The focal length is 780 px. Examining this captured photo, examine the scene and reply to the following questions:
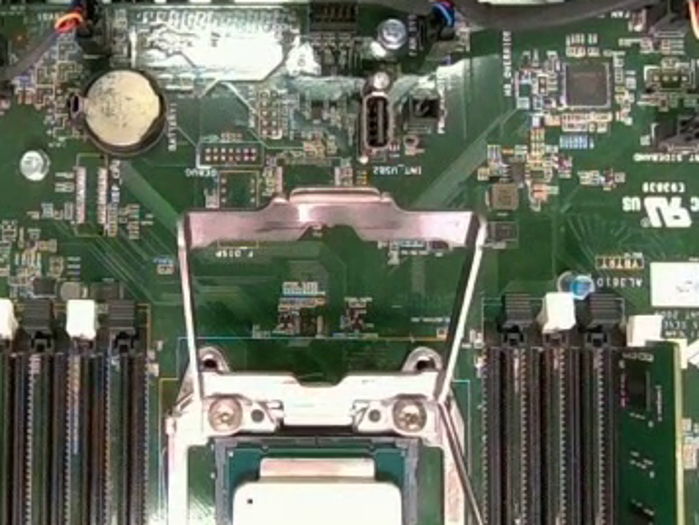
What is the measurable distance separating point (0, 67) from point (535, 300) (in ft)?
0.48

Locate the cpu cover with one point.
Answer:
(327,222)

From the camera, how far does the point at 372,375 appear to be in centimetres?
19.9

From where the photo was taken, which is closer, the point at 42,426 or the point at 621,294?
the point at 42,426

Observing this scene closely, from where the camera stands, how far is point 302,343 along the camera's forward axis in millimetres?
202

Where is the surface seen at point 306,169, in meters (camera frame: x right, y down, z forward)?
(-0.012, -0.024, 0.205)

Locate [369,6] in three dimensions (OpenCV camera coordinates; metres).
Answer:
(0.005, -0.068, 0.210)

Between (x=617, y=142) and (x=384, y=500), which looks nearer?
(x=384, y=500)

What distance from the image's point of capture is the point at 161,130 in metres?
0.20

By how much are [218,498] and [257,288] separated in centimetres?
5.4

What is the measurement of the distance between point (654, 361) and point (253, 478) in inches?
3.90

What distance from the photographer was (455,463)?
7.88 inches

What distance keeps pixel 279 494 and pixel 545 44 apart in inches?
5.38

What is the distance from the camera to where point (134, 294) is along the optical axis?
0.20 meters

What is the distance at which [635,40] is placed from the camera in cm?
21.6

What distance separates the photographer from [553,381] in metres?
0.20

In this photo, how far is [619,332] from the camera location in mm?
201
